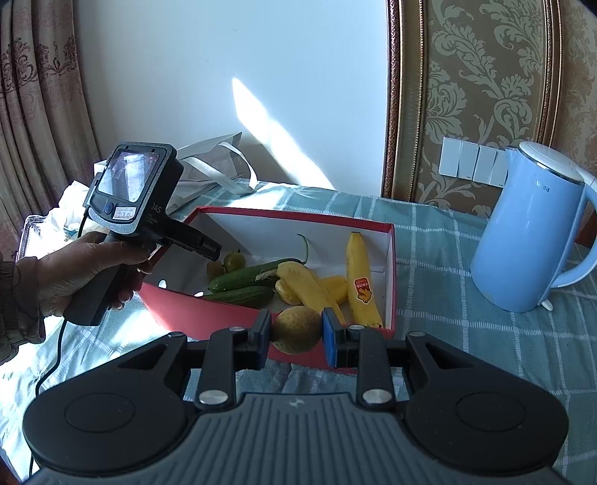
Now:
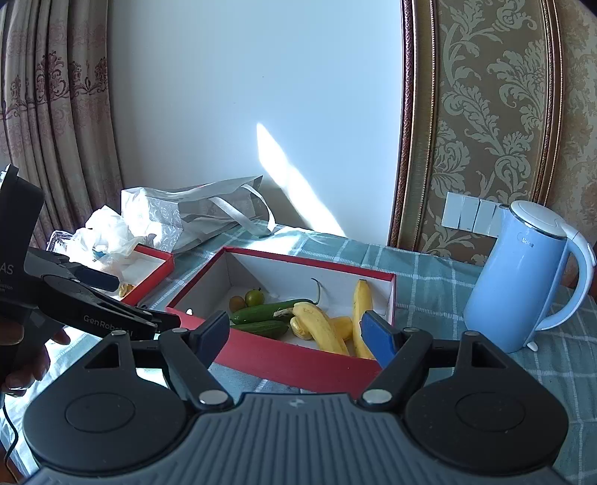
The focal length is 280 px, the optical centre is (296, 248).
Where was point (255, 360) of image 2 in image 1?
hidden
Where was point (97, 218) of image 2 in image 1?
[68, 195]
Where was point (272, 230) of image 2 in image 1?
[255, 188]
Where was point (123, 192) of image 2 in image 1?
[96, 165]
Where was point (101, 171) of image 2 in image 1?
[78, 149]
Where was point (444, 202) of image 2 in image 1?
[440, 149]
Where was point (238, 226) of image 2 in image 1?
[218, 187]
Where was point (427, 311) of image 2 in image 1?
[430, 266]
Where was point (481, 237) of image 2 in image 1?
[482, 186]
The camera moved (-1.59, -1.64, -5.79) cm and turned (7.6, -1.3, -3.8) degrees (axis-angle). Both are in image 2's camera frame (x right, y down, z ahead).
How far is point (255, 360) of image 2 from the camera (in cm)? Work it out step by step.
Match in image 1: hidden, so can't triangulate
Depth ≈ 34.3 cm
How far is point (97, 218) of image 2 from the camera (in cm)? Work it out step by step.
Match in image 1: (68, 195)
Lens distortion: too large to triangulate
Depth ≈ 55.0 cm
